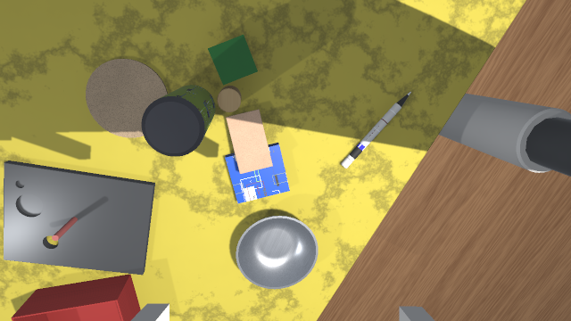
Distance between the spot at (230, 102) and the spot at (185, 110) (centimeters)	9.7
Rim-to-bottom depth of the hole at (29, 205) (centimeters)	0.5
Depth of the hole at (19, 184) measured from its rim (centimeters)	0.4
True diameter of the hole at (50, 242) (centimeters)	1.9
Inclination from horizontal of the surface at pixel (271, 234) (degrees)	0
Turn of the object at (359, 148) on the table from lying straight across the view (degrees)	49
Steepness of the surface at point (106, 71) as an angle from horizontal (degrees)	0
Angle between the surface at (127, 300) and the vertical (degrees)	0
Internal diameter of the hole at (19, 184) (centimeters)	1.0
